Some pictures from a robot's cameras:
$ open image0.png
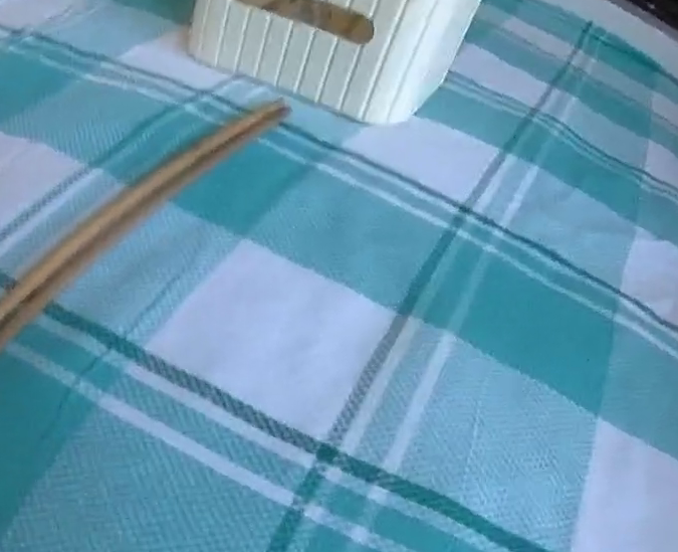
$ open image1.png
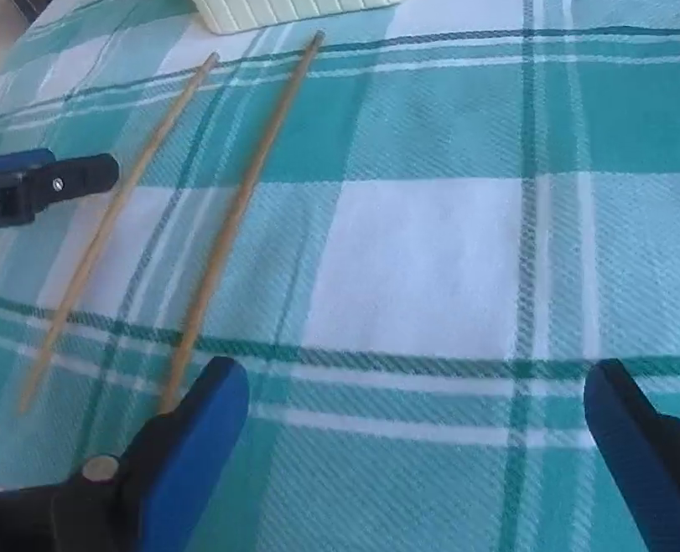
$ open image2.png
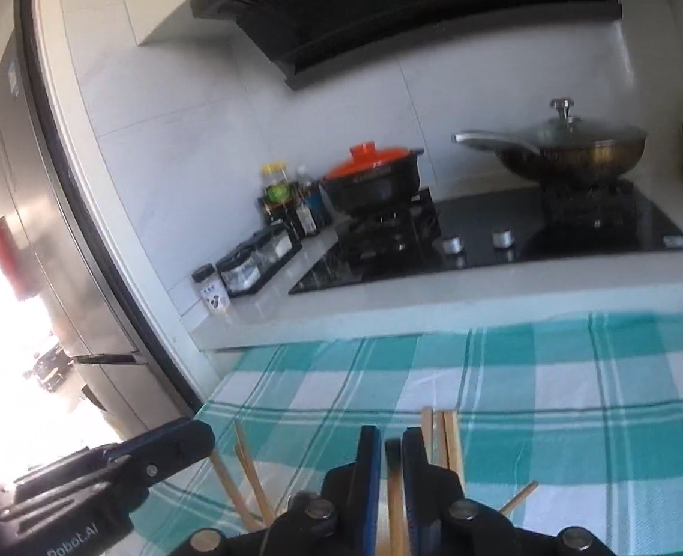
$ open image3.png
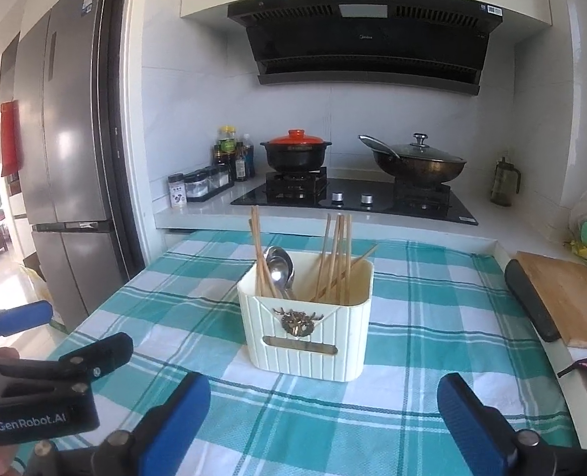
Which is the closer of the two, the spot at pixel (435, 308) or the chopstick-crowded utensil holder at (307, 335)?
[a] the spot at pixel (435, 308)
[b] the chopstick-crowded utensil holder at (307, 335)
b
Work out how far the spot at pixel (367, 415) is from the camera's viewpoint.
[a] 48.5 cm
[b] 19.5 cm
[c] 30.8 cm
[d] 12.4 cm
c
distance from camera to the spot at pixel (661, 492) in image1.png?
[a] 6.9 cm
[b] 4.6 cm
a
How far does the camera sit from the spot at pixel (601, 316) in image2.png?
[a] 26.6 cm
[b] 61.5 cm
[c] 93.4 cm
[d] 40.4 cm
d
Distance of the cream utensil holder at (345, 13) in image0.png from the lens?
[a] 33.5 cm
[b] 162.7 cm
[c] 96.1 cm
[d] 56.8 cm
a
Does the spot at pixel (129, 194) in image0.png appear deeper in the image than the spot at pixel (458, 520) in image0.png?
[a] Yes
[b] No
a
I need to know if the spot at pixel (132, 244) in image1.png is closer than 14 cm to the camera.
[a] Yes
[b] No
b
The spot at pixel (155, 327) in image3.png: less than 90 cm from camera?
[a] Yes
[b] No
a
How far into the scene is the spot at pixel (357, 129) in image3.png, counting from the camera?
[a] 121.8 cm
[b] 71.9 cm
a
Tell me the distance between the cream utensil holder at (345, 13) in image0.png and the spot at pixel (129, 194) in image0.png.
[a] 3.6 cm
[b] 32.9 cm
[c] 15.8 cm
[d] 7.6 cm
c
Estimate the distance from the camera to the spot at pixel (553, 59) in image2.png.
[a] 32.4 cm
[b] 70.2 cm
b
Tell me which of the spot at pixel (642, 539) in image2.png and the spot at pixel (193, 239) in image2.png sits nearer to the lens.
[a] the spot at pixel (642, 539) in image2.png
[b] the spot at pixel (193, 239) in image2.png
a
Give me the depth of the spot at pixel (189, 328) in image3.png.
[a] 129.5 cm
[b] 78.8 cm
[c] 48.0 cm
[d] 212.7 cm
c
